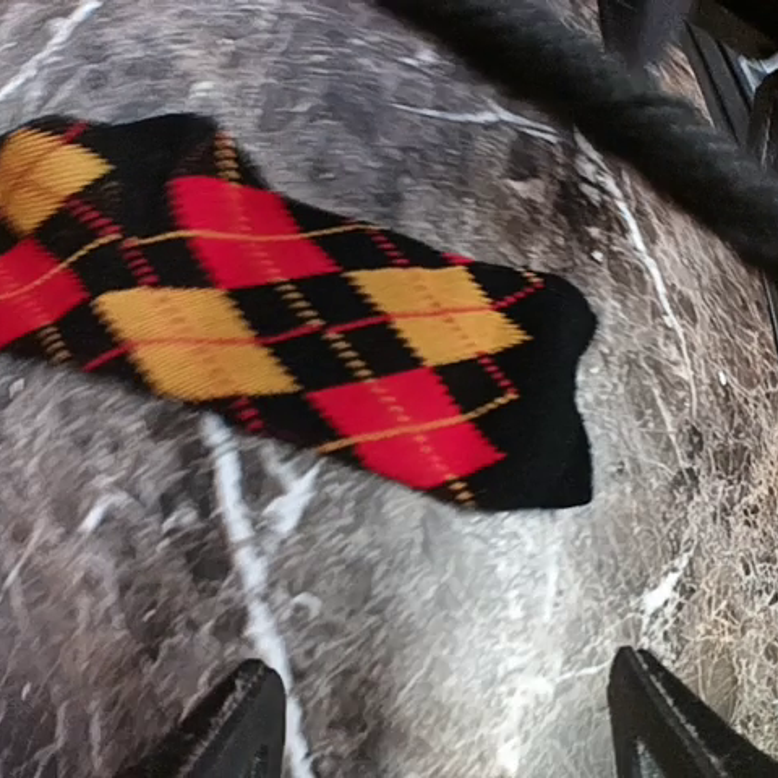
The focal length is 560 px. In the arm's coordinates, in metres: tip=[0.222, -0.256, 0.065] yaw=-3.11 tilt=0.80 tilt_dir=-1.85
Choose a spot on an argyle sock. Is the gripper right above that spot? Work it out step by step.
Argyle sock: pixel (130, 252)
Going straight down, the gripper lands at: (389, 651)
Offset right in the picture ~ -0.081 m
Offset up in the picture ~ 0.106 m
Picture right, in the arm's axes = (cos(yaw), sin(yaw)) = (cos(-3.11), sin(-3.11)) = (-1.000, -0.032)
Picture up, in the arm's axes = (-sin(yaw), cos(yaw)) = (0.032, -1.000)
Move = offset right * picture right + offset up * picture up = -0.081 * (-1.000, -0.032) + 0.106 * (0.032, -1.000) = (0.084, -0.103) m
New position = tip + move = (0.222, -0.256) + (0.084, -0.103) = (0.306, -0.359) m
Length of the move = sqrt(0.084**2 + (-0.103)**2) = 0.133 m
Lined up (within 0.02 m)? 0.133 >= 0.02, so no
